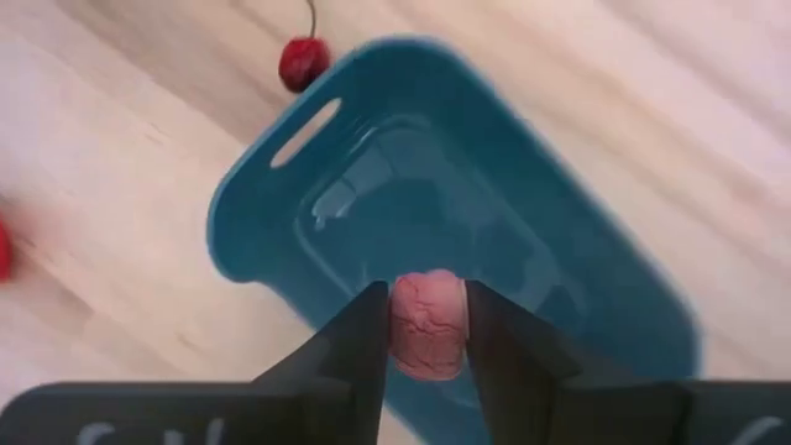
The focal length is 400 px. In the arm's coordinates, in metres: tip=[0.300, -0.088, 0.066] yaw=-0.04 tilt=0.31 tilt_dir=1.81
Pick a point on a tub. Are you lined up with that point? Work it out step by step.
Tub: pixel (372, 173)
Spot straight below the gripper: (431, 293)
Gap right in the image ≈ -0.026 m
Gap up in the image ≈ 0.037 m
Image right, in the arm's axes = (cos(yaw), sin(yaw)) = (cos(-0.04), sin(-0.04)) = (0.999, -0.040)
Image up, in the arm's axes = (-sin(yaw), cos(yaw)) = (0.040, 0.999)
Move = gap right * image right + gap up * image up = -0.026 * (0.999, -0.040) + 0.037 * (0.040, 0.999) = (-0.024, 0.038) m
Goal = tip + move = (0.300, -0.088) + (-0.024, 0.038) = (0.276, -0.050) m
Length of the move = sqrt((-0.024)^2 + 0.038^2) = 0.045 m
Lined up (within 0.02 m)? 0.045 >= 0.02, so no
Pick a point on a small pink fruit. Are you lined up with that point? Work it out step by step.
Small pink fruit: pixel (428, 324)
Spot straight below the gripper: (431, 293)
Gap right in the image ≈ -0.001 m
Gap up in the image ≈ -0.004 m
Image right, in the arm's axes = (cos(yaw), sin(yaw)) = (cos(-0.04), sin(-0.04)) = (0.999, -0.040)
Image up, in the arm's axes = (-sin(yaw), cos(yaw)) = (0.040, 0.999)
Move = gap right * image right + gap up * image up = -0.001 * (0.999, -0.040) + (-0.004) * (0.040, 0.999) = (-0.001, -0.004) m
Goal = tip + move = (0.300, -0.088) + (-0.001, -0.004) = (0.299, -0.092) m
Length of the move = sqrt((-0.001)^2 + (-0.004)^2) = 0.004 m
Lined up (within 0.02 m)? 0.004 < 0.02, so yes
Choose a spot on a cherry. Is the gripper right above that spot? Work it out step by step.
Cherry: pixel (303, 61)
Spot straight below the gripper: (431, 293)
Gap right in the image ≈ -0.053 m
Gap up in the image ≈ 0.082 m
Image right, in the arm's axes = (cos(yaw), sin(yaw)) = (cos(-0.04), sin(-0.04)) = (0.999, -0.040)
Image up, in the arm's axes = (-sin(yaw), cos(yaw)) = (0.040, 0.999)
Move = gap right * image right + gap up * image up = -0.053 * (0.999, -0.040) + 0.082 * (0.040, 0.999) = (-0.050, 0.084) m
Goal = tip + move = (0.300, -0.088) + (-0.050, 0.084) = (0.250, -0.004) m
Length of the move = sqrt((-0.050)^2 + 0.084^2) = 0.098 m
Lined up (within 0.02 m)? 0.098 >= 0.02, so no
